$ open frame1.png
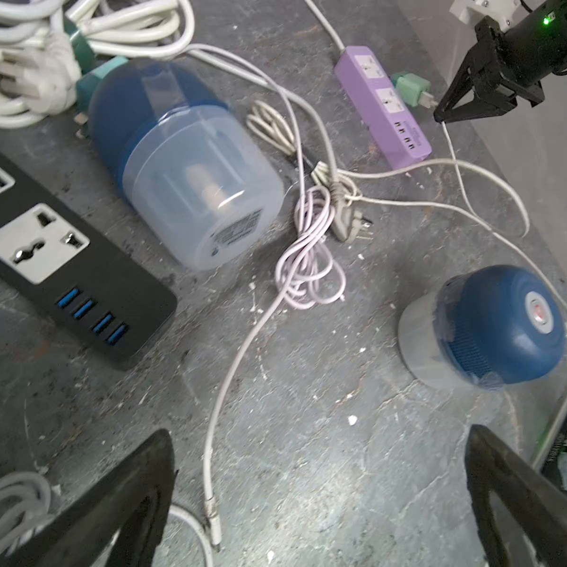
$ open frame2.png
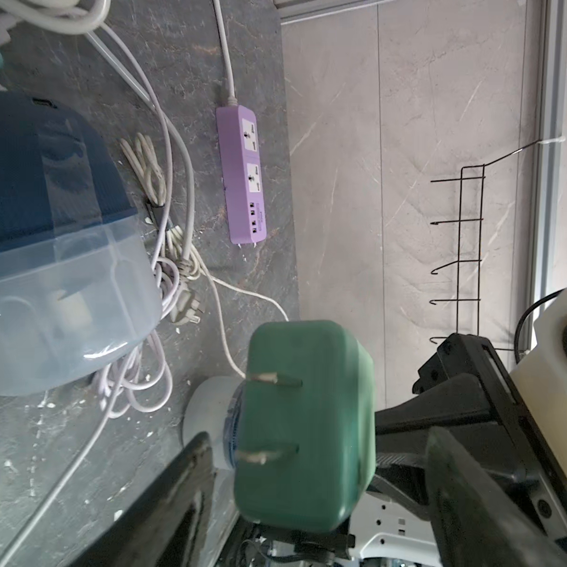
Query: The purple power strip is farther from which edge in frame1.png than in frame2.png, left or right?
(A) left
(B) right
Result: (A) left
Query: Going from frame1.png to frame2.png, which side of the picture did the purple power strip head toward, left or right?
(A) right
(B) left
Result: (B) left
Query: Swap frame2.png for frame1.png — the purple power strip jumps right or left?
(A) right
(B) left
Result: (A) right
